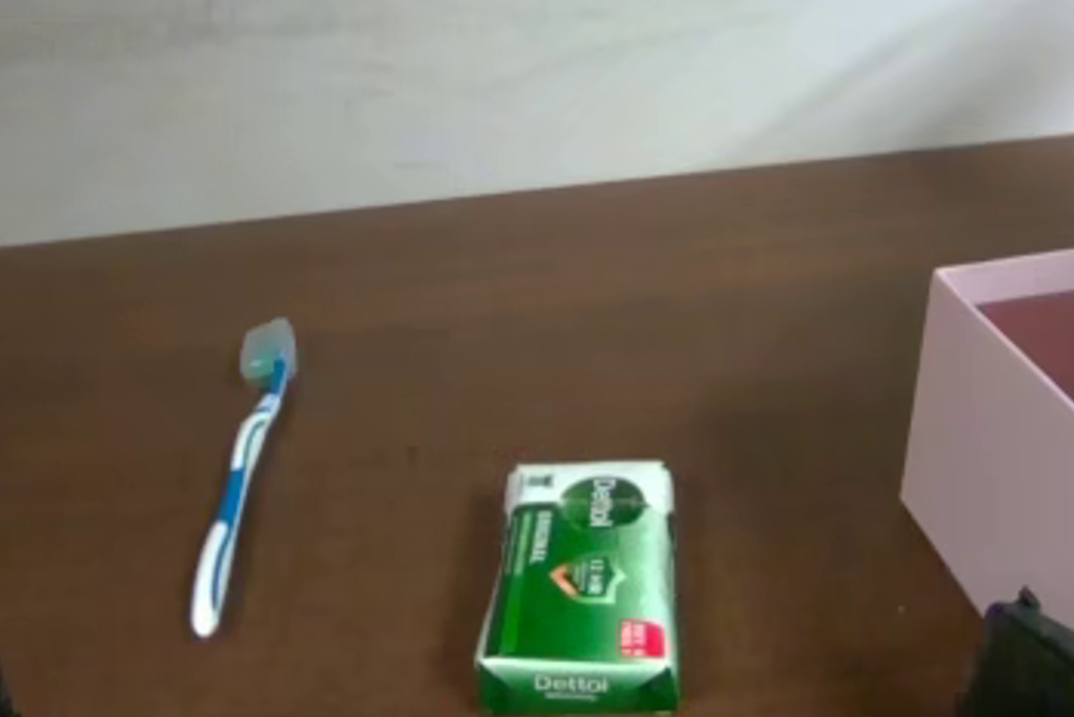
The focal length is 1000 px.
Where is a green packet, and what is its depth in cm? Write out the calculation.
Position in the image: (577, 644)
Edge pixels: (498, 590), (673, 586)
Size in the image = √((673 - 498)² + (590 - 586)²) = 175 px
Real size ≈ 5.2 cm
Depth = focal length × real size / size in the image = 1000 × 5.2 / 175 = 29.7 cm
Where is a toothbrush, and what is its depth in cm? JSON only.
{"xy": [269, 355], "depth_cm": 46.4}
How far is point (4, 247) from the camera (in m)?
0.634
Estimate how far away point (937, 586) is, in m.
0.317
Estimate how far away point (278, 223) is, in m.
0.622
